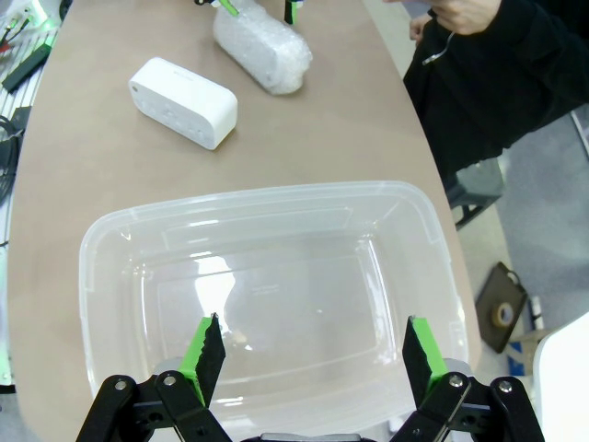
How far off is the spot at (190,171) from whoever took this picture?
~15.3 in.

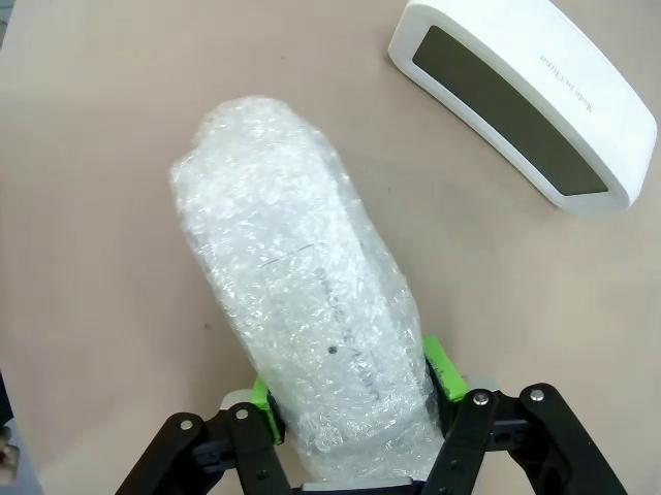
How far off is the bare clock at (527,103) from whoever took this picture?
~5.1 in.

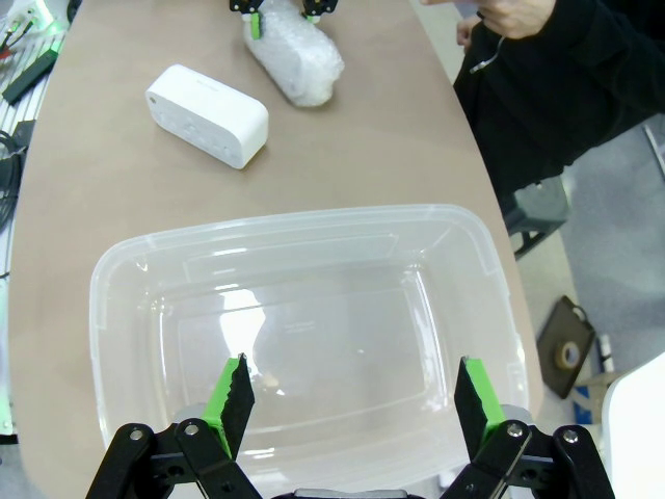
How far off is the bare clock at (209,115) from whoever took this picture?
~13.2 in.

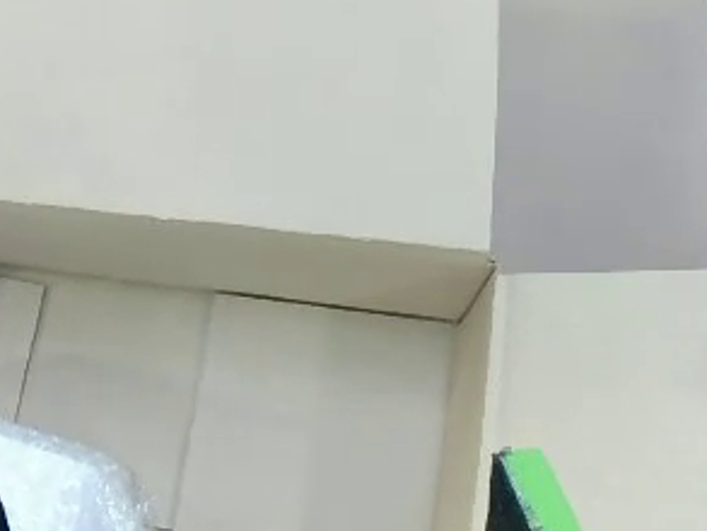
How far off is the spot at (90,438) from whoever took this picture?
~16.4 in.

